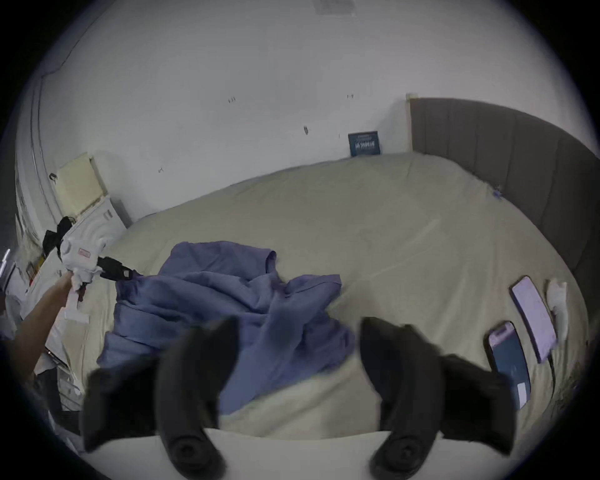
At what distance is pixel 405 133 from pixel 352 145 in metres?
0.340

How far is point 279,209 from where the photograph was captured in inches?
20.66

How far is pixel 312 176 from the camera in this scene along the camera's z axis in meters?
0.711

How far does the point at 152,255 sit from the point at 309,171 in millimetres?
747

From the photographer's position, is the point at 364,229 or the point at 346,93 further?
the point at 346,93

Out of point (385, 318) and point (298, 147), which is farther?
point (298, 147)

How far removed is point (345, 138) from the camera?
33.48 inches

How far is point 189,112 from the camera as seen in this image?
70.2cm

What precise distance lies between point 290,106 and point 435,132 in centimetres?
70.8

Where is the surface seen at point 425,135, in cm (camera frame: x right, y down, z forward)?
(59.7, -50.0, 60.9)

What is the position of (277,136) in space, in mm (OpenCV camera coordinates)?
(-119, -553, 841)

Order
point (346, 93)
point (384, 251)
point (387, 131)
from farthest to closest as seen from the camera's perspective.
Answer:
point (387, 131) → point (346, 93) → point (384, 251)

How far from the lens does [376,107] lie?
72.6 cm

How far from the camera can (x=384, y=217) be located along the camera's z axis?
37.4 cm

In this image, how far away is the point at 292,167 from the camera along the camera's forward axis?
0.943m

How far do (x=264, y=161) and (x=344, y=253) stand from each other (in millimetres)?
806

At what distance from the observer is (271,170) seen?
3.116 ft

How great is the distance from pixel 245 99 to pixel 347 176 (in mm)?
679

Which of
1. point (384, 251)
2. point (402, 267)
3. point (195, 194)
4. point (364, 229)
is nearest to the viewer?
point (402, 267)

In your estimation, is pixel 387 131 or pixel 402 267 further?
pixel 387 131

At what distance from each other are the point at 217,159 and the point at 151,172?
55.3 centimetres

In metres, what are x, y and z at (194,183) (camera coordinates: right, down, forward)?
(-0.675, -0.363, 0.971)

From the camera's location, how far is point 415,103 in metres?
0.585
